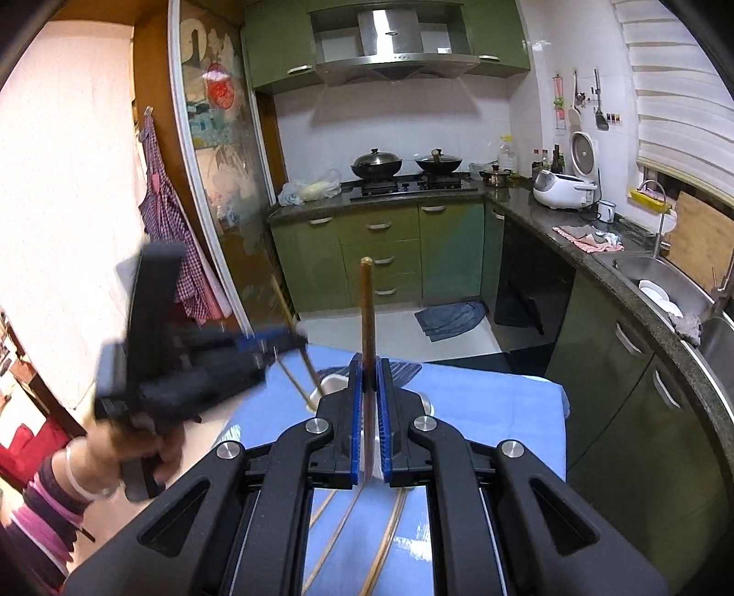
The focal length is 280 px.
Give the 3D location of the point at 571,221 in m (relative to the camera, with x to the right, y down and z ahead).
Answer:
(0.885, -0.346, 0.935)

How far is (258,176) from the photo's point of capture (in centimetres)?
152.6

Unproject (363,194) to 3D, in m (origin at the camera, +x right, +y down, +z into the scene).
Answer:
(-0.011, -0.656, 1.635)

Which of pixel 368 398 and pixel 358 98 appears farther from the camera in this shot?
pixel 358 98

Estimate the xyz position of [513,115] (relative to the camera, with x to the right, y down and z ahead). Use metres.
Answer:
(1.097, -1.380, 1.534)

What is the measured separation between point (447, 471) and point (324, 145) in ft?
7.01

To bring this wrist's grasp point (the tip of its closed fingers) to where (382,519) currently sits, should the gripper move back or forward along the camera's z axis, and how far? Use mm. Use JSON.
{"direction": "forward", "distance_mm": 183}

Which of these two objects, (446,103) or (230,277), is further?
(446,103)

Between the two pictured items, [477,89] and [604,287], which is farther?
[477,89]

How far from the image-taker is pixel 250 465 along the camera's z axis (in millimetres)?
64

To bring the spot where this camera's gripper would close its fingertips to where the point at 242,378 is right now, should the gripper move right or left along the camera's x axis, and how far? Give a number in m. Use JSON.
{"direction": "left", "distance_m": 0.077}

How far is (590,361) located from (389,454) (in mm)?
922

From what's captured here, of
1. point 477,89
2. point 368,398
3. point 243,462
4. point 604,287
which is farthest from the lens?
point 477,89

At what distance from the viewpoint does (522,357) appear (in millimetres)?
1214

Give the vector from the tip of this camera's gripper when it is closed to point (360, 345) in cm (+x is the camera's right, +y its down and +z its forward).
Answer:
(-2.6, 22.9, 158.8)

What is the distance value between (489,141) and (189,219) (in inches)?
79.68

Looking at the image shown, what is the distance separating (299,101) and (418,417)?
2.20 meters

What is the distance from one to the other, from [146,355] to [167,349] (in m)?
0.01

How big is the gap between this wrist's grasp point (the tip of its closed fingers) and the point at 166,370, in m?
0.12

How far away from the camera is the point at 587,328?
0.68 meters

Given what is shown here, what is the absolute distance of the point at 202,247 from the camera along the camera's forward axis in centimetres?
107.3

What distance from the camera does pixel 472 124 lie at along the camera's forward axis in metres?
1.67

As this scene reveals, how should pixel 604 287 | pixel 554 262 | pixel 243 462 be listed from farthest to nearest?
pixel 554 262 → pixel 604 287 → pixel 243 462

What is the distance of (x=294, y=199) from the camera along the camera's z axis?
5.640 ft

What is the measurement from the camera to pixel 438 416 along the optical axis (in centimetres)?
45.3

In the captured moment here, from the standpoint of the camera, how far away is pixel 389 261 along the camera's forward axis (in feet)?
5.64

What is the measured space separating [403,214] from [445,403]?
127.0 centimetres
